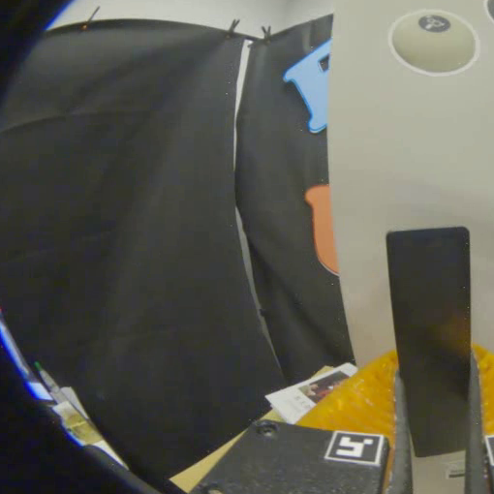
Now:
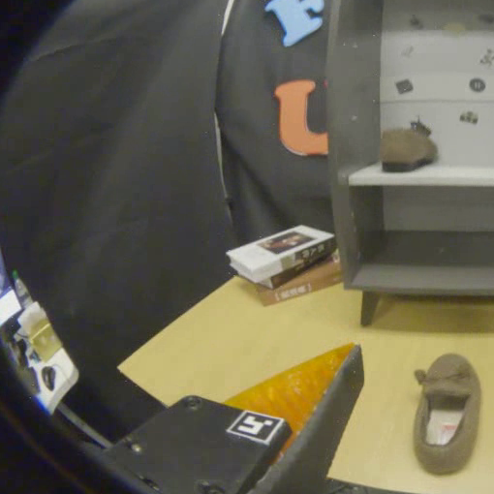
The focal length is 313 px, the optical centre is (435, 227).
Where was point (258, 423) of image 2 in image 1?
on the gripper
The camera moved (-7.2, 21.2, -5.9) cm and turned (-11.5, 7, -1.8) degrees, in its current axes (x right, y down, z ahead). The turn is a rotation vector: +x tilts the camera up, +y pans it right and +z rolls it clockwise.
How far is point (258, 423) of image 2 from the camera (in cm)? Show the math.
Same point in image 1: it moves with the camera, so can't triangulate
Estimated depth ≈ 6.0 cm
